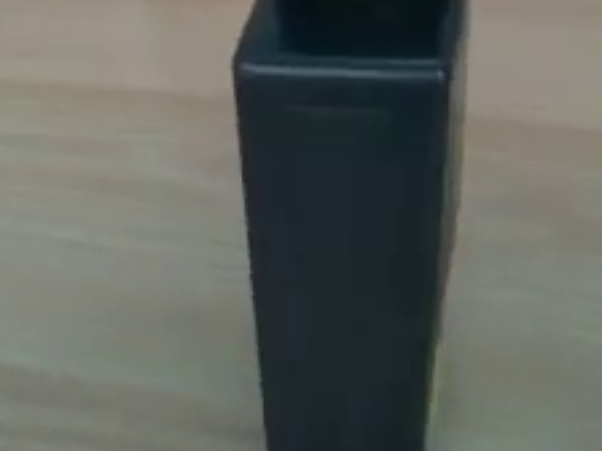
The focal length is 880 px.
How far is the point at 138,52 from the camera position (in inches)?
13.79

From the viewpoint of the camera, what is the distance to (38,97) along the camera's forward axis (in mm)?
326

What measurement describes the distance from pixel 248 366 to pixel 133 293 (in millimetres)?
42

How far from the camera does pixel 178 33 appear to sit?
1.181 feet

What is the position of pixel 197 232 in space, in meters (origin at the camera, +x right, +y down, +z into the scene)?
(-0.031, 0.002, 0.253)

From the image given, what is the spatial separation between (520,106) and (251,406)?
14.9 centimetres

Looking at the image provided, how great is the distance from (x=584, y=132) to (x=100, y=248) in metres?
0.152

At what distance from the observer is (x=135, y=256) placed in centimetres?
24.7

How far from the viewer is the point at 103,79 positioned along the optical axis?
0.334 metres

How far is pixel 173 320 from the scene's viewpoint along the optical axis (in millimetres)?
226

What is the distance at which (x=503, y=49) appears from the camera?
32.8 centimetres

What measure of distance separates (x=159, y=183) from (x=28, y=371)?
8.2 centimetres

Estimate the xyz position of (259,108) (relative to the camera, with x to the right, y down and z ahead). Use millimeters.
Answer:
(-7, -18, 134)

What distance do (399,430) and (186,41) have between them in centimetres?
22.1

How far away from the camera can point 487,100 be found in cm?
30.2

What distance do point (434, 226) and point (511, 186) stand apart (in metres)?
0.125

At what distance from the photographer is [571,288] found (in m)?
0.228

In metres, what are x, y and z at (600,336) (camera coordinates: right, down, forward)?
(0.069, 0.026, 0.215)
